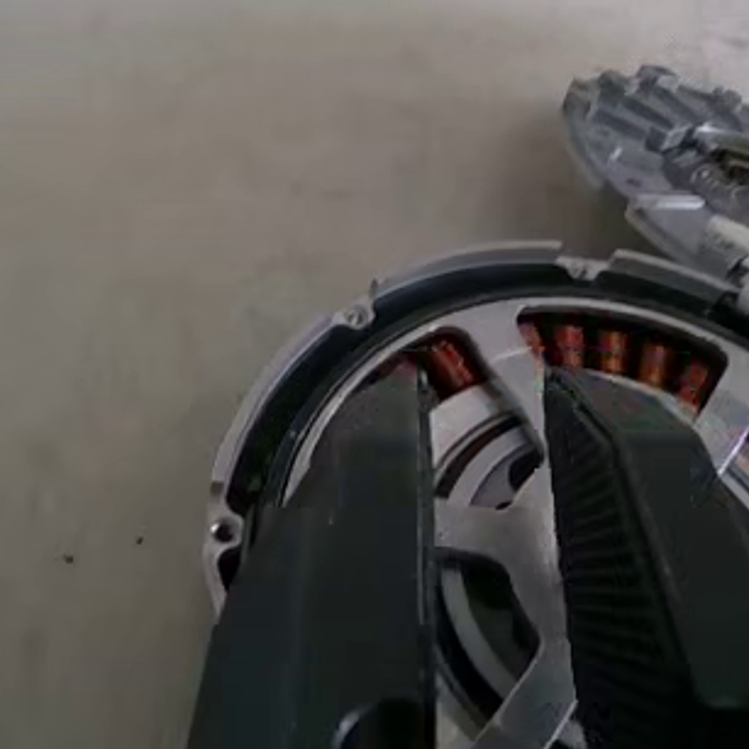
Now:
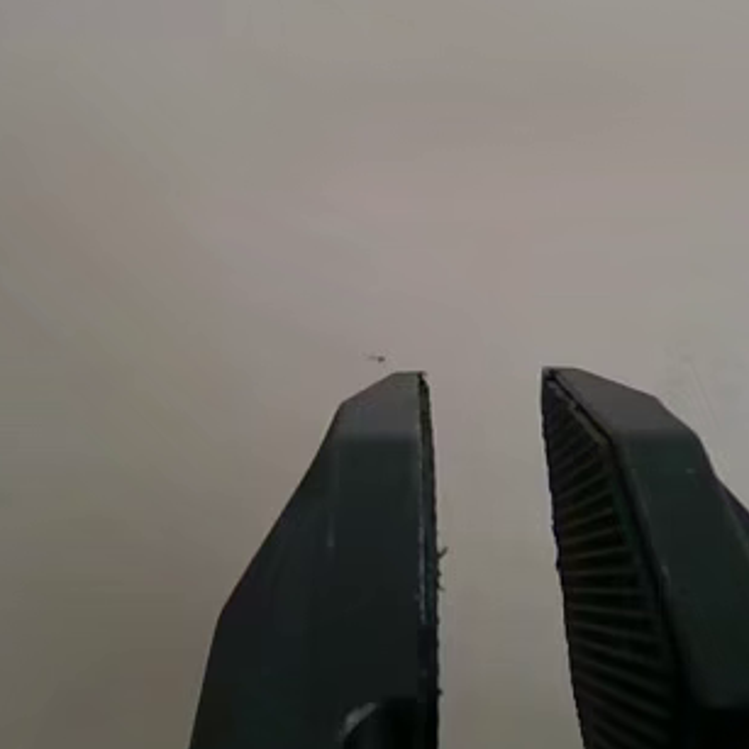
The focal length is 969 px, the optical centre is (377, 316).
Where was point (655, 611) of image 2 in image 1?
on the gripper
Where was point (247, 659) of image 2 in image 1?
on the gripper
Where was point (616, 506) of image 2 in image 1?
on the gripper
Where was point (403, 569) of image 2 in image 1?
on the gripper
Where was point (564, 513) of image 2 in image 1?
on the gripper
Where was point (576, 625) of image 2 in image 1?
on the gripper
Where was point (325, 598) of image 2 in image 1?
on the gripper
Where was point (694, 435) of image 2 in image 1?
on the gripper
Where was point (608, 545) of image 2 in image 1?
on the gripper
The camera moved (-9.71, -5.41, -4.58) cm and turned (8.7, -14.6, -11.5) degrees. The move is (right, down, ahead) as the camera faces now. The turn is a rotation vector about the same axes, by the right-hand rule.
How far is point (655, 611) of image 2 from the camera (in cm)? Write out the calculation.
In image 1: it moves with the camera, so can't triangulate
Depth ≈ 6.3 cm
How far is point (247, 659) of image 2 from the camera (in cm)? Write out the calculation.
In image 1: it moves with the camera, so can't triangulate
Depth ≈ 6.2 cm
